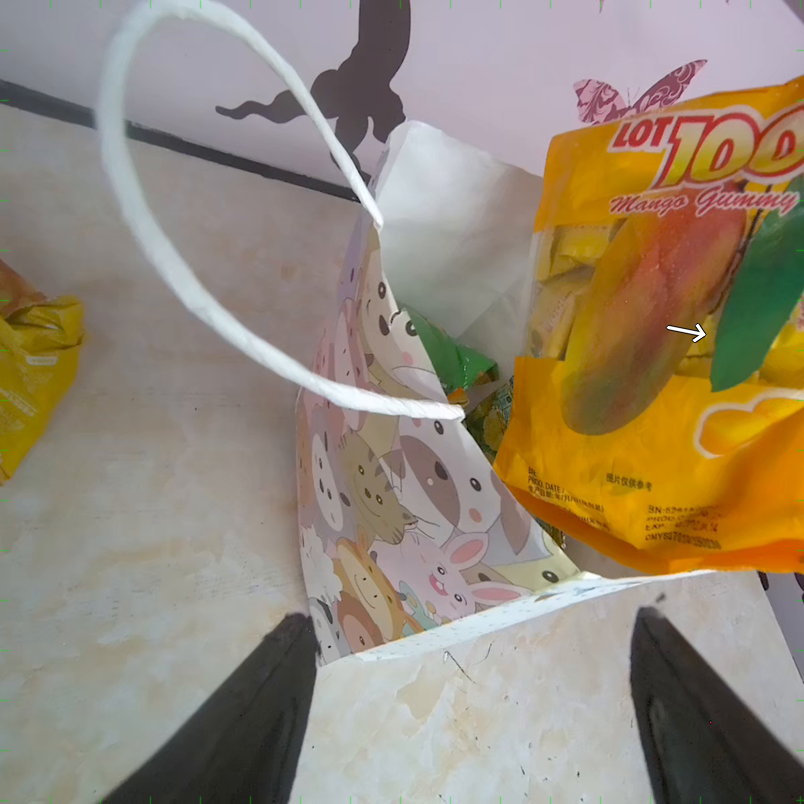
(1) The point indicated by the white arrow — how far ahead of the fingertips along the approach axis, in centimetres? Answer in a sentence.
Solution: Along where the gripper points, the separation between its tips and the point indicated by the white arrow is 8.2 centimeters.
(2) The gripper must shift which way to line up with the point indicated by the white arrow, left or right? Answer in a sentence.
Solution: From the hand's current position, the point indicated by the white arrow is to the right.
